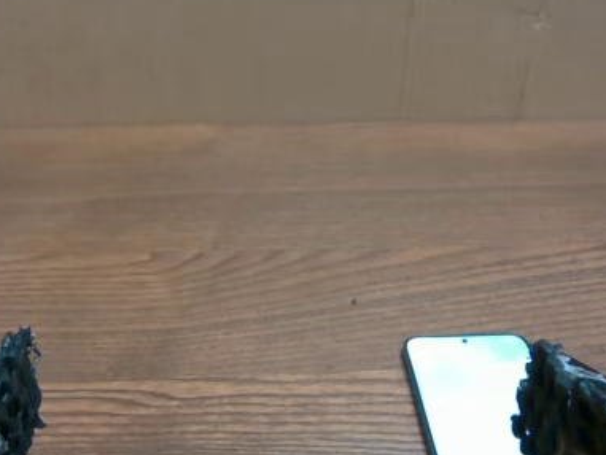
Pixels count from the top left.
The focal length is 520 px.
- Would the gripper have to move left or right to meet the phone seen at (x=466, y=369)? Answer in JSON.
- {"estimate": "right"}
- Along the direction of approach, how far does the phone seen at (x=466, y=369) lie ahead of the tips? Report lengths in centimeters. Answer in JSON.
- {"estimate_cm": 14.8}
